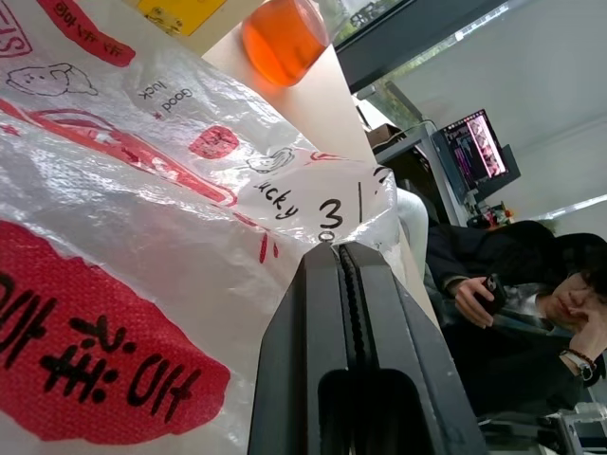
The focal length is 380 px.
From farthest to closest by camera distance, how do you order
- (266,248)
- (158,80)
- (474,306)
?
(474,306), (158,80), (266,248)

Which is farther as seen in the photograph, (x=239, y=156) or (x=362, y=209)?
(x=239, y=156)

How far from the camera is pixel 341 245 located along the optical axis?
9.0 centimetres

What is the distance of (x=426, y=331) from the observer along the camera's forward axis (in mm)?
67

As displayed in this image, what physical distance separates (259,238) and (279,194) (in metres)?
0.031

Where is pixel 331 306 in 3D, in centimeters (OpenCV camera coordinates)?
(0.5, 1.4, 7.0)

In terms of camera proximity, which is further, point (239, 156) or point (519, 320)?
point (519, 320)

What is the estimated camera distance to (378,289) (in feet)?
0.242

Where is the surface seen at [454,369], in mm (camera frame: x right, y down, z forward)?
(26, 24, 63)

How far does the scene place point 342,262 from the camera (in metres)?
0.084

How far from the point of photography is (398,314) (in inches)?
2.71

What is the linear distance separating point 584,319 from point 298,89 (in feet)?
3.194

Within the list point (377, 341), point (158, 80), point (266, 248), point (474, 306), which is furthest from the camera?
point (474, 306)

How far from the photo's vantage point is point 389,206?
0.430ft

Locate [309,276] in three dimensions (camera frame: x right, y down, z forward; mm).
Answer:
(1, 9, 76)

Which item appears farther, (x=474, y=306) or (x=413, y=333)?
(x=474, y=306)

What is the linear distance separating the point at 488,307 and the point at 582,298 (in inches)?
12.70

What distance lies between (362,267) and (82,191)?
0.242 ft

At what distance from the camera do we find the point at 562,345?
0.942 metres

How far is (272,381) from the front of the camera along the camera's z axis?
62mm

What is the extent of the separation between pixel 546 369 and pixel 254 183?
3.473 feet

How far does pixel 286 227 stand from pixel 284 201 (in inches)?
0.69

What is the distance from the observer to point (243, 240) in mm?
120
